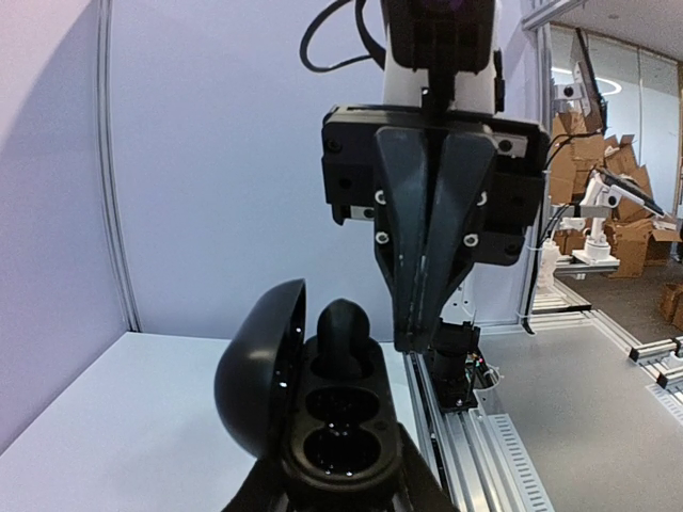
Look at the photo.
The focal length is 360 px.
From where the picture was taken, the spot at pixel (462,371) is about 62.1cm away.
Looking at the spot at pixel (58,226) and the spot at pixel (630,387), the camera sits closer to the spot at pixel (630,387).
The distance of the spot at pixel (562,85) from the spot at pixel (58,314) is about 120.2cm.
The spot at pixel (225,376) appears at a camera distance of 6.4cm.
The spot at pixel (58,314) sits 60.0cm from the camera.
